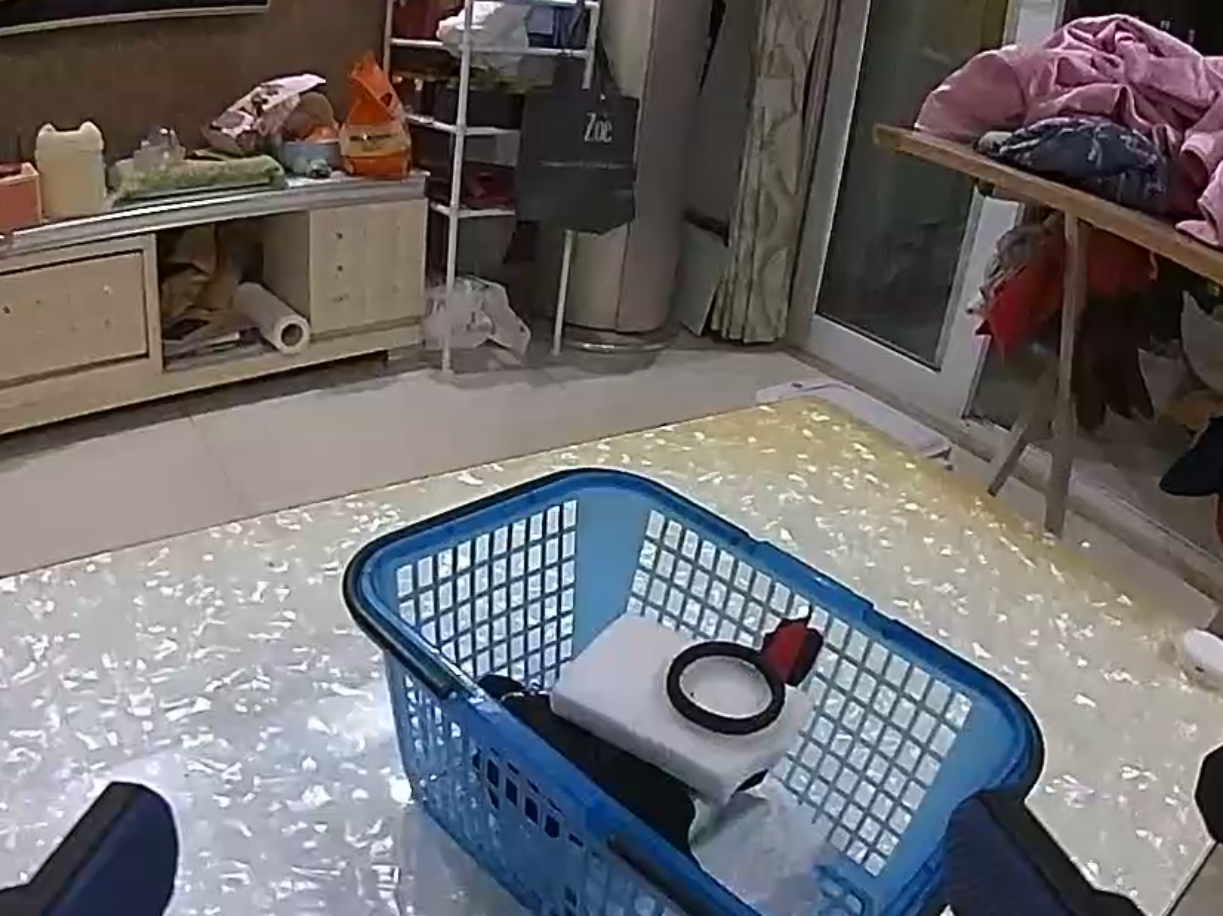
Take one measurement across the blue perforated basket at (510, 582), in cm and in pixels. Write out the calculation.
Physical size ≈ 19.8 cm
Opposite edges: (510, 888), (803, 565)
Size in pixels = √((803 − 510)² + (888 − 565)²) = 436 px
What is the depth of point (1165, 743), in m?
0.513
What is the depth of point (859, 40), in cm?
199.0
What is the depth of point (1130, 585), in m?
0.690
